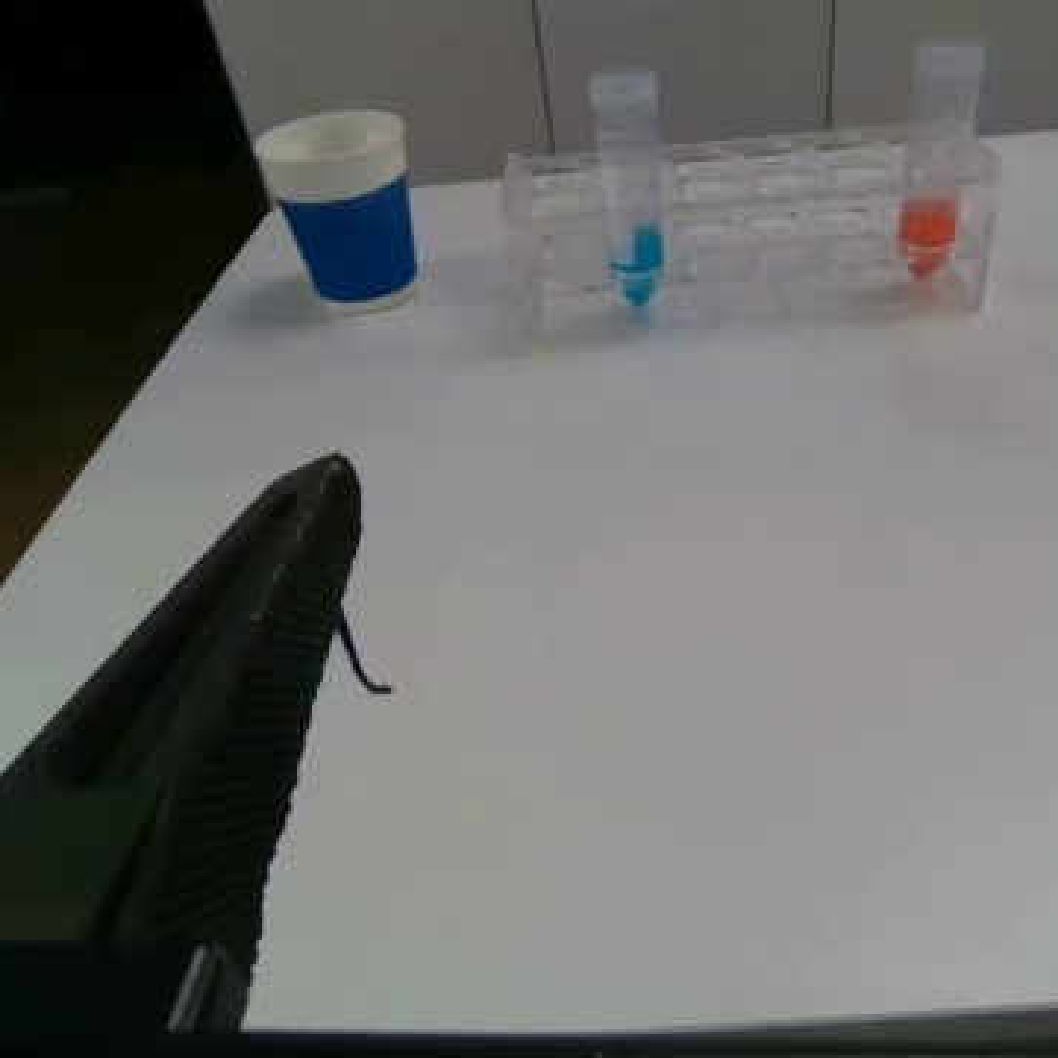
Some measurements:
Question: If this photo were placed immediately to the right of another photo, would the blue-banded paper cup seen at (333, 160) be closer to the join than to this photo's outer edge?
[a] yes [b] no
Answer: [a] yes

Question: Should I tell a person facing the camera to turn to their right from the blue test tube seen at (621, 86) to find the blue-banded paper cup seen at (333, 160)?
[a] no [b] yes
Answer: [b] yes

